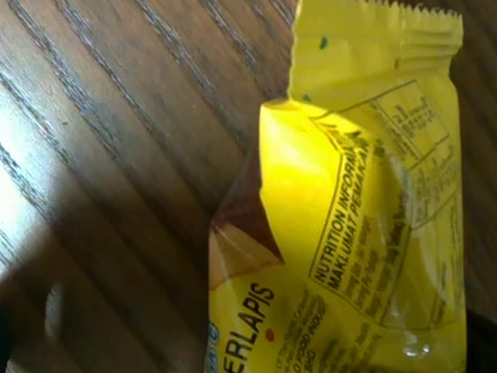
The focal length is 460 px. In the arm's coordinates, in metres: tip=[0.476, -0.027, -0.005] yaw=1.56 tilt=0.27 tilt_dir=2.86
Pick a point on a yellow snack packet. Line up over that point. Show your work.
Yellow snack packet: pixel (340, 307)
Going straight down, the gripper lands at: (211, 323)
Gap right in the picture ≈ 0.019 m
Gap up in the picture ≈ 0.017 m
Picture right, in the arm's axes = (cos(yaw), sin(yaw)) = (cos(1.56), sin(1.56)) = (0.011, 1.000)
Picture up, in the arm's axes = (-sin(yaw), cos(yaw)) = (-1.000, 0.011)
Move = gap right × picture right + gap up × picture up = 0.019 × (0.011, 1.000) + 0.017 × (-1.000, 0.011) = (-0.017, 0.019) m
New position = tip + move = (0.476, -0.027) + (-0.017, 0.019) = (0.459, -0.008) m
Length of the move = √((-0.017)² + 0.019²) = 0.025 m
Already lined up (within 0.02 m)? 0.025 ≥ 0.02, so no
